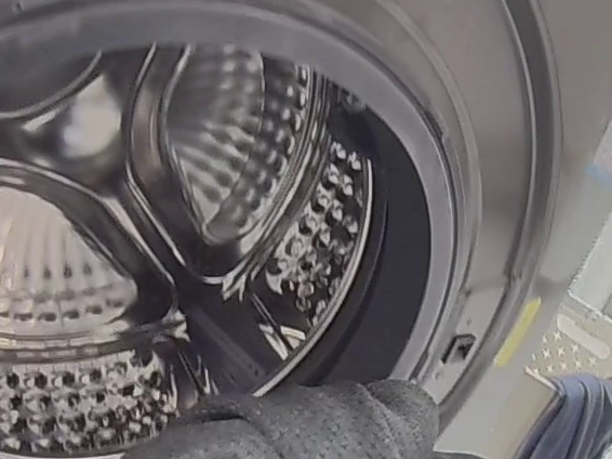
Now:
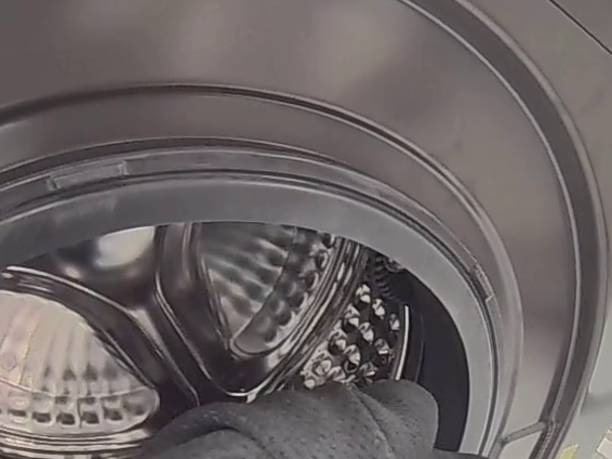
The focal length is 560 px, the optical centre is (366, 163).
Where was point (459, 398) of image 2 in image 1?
[421, 247]
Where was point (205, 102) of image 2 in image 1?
out of view
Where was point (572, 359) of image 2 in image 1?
[531, 210]
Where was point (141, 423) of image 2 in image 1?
[120, 315]
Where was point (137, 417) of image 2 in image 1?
[117, 309]
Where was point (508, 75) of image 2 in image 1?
out of view
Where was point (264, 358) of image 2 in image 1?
[237, 243]
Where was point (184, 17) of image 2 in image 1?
out of view
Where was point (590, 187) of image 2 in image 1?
[543, 32]
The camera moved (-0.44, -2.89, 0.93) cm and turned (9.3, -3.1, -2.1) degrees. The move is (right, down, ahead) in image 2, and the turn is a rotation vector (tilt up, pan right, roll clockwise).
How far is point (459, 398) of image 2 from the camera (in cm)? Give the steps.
Same point in image 1: (421, 247)
Lens distortion: too large to triangulate
Depth ~ 27.4 cm
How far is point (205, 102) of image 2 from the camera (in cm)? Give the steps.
Same point in image 1: out of view, so can't triangulate
Depth ~ 16.2 cm
